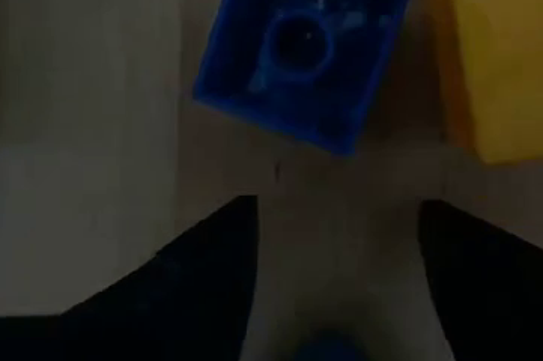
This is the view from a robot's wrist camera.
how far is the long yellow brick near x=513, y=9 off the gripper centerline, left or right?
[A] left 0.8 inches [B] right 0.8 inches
[B] right 0.8 inches
